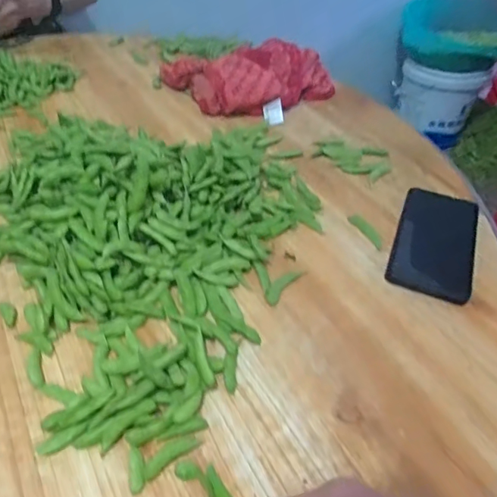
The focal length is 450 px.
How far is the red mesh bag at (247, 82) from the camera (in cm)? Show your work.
Edge pixels: (164, 84), (318, 54)
Actual size across the line of sight ≈ 25.7 cm
Size in pixels = √((318 - 164)² + (84 - 54)²) = 157 px
Distance = focal length · actual size / size in pixels = 450 · 25.7 / 157 = 73.7 cm
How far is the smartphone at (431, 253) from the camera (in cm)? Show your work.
Edge pixels: (451, 196), (424, 294)
Actual size across the line of sight ≈ 10.9 cm
Size in pixels = √((451 - 424)² + (294 - 196)²) = 102 px
Distance = focal length · actual size / size in pixels = 450 · 10.9 / 102 = 48.1 cm
